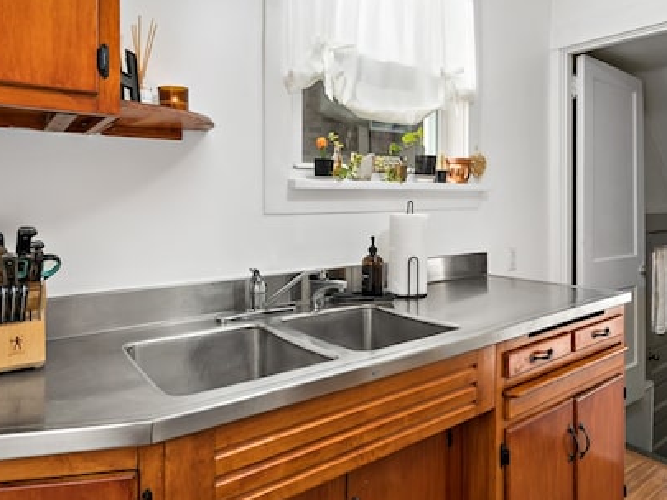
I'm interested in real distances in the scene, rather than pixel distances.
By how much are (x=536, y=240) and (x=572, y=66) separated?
98cm

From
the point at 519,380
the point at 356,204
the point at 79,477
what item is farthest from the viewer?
the point at 356,204

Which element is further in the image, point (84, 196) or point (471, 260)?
point (471, 260)

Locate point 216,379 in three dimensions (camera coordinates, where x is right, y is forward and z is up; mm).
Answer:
(-321, 1467, -352)

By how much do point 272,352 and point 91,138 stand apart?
773 millimetres

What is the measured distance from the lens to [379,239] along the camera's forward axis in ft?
6.55

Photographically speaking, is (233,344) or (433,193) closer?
(233,344)

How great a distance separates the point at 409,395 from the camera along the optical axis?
1.27m

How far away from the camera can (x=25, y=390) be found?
101 centimetres

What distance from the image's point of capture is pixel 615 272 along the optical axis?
295cm

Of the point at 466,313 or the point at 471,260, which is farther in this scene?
the point at 471,260

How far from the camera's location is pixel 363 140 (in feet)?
6.94

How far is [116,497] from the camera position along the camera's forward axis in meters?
0.89

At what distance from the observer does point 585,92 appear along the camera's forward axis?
8.79ft

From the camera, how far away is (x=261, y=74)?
1685mm

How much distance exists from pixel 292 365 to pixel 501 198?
1559 mm

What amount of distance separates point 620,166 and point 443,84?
1.42 metres

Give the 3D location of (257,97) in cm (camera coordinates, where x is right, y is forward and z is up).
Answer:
(-25, 169, 51)

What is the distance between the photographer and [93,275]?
4.71ft

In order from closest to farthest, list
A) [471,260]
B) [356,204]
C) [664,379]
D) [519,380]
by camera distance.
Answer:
1. [519,380]
2. [356,204]
3. [471,260]
4. [664,379]

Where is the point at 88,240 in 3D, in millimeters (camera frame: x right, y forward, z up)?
(-665, 1422, 28)

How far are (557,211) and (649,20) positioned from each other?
3.31ft

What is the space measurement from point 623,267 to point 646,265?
452 mm
